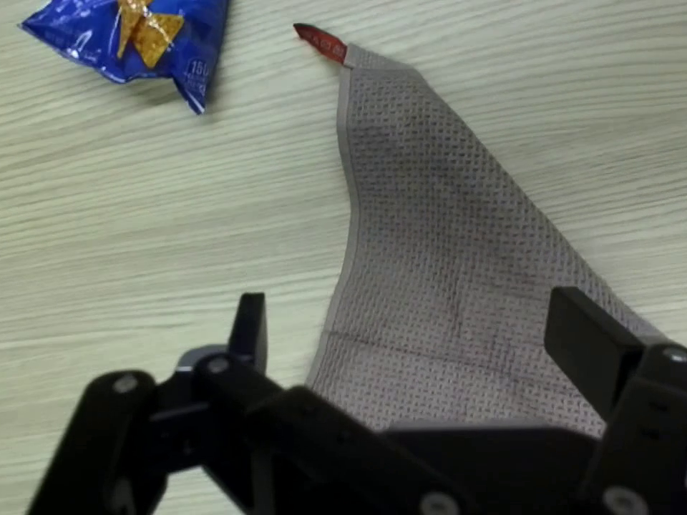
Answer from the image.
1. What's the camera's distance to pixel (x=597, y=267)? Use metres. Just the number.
0.335
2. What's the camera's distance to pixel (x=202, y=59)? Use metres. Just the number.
0.320
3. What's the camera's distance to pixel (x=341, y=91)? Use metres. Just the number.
0.338
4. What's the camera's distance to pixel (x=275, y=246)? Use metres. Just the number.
0.349
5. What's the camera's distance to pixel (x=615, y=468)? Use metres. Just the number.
0.077
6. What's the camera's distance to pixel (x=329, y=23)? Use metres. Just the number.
0.340
